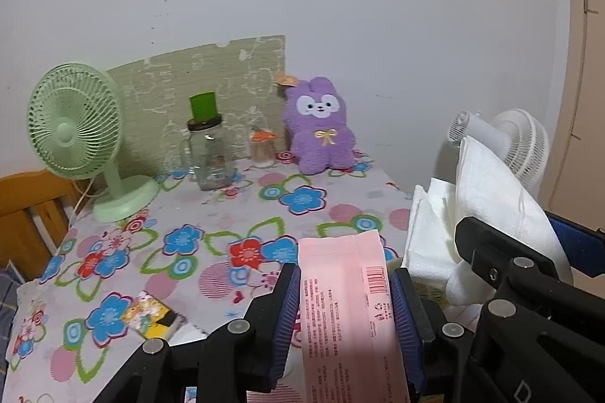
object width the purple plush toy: 119 millimetres
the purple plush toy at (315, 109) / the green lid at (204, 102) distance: 227 millimetres
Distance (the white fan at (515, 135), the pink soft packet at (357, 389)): 770 millimetres
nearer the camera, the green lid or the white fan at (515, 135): The green lid
